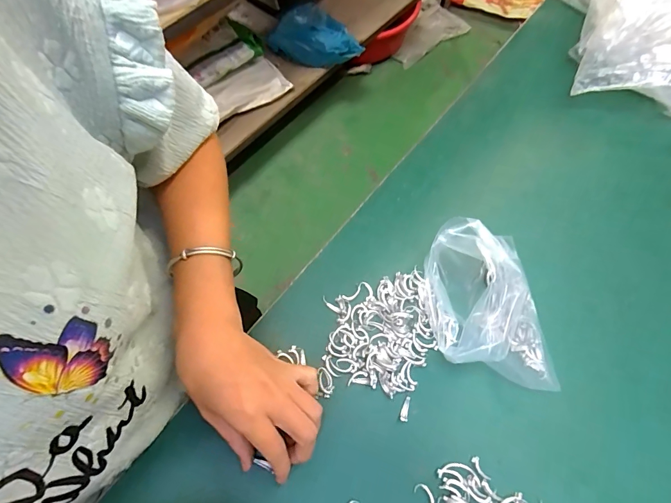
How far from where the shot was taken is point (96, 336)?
0.187 m

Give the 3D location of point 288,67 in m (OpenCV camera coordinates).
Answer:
(-0.148, -0.584, 1.179)

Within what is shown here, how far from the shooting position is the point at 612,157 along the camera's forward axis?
1.379 feet

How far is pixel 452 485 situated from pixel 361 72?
4.717ft

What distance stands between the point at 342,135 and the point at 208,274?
1127 mm

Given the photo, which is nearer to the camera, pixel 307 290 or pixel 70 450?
pixel 70 450

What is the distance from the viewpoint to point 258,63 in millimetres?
1170

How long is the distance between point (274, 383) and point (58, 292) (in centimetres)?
15.3

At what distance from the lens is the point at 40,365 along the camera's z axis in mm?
167

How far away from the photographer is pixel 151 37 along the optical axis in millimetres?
211

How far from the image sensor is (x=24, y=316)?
0.161 meters

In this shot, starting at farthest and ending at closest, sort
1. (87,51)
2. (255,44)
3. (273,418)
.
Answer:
(255,44) > (273,418) > (87,51)

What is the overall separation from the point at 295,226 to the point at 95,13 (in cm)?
107.6

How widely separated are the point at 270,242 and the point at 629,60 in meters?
1.020

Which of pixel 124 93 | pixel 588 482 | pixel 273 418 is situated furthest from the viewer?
pixel 588 482

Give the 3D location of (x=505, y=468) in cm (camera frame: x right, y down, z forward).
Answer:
(13.7, 17.5, 30.0)

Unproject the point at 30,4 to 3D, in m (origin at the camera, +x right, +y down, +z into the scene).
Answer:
(-0.146, -0.118, 0.178)

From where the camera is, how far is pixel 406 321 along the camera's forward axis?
0.339 metres

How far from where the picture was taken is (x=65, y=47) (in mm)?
197

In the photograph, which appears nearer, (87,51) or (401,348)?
(87,51)

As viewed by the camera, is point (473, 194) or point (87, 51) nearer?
point (87, 51)

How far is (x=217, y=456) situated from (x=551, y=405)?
287mm

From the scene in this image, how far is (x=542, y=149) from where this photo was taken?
1.396 feet
